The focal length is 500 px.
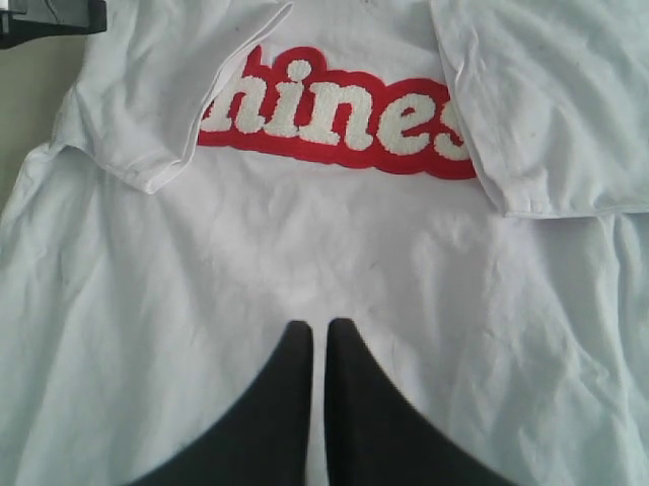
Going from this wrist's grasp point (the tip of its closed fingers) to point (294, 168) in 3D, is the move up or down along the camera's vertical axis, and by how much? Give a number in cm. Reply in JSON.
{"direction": "up", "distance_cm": 6.9}

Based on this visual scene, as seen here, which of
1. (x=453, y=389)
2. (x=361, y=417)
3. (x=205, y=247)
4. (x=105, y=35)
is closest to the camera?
(x=361, y=417)

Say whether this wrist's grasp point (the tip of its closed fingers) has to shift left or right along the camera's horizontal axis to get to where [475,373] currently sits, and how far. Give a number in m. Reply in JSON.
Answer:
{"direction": "right", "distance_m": 0.080}

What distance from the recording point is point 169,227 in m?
0.330

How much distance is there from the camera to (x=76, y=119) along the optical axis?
380 millimetres

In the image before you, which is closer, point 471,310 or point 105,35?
point 471,310

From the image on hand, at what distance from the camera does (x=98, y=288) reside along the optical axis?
1.077ft

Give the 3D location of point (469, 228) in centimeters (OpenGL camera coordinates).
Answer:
(8.4, -0.2, -28.7)

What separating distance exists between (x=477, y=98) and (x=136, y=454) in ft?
0.951

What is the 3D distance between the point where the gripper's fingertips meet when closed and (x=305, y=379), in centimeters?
3.1

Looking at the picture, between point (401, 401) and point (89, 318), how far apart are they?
0.290 m

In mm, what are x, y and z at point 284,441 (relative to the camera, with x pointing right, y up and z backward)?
(-5, -30, -69)

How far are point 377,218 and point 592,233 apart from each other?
11.6 cm

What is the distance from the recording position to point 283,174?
1.070ft

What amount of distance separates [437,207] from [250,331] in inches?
5.22

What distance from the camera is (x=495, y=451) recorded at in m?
0.248

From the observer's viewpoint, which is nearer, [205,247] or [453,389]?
[453,389]

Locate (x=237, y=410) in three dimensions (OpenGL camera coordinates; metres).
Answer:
(-0.013, -0.029, -0.078)

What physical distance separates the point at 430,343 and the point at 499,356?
3.5 centimetres

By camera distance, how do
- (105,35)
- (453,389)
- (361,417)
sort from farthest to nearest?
(105,35), (453,389), (361,417)

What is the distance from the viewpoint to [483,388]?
25.9cm

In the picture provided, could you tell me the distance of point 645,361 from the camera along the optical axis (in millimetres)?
247

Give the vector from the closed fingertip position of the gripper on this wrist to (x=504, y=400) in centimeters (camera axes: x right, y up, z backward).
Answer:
(9.3, -5.7, -13.4)

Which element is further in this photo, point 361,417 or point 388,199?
point 388,199

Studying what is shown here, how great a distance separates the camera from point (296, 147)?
1.081 ft

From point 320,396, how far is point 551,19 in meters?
0.300

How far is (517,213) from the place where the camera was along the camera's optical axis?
280 millimetres
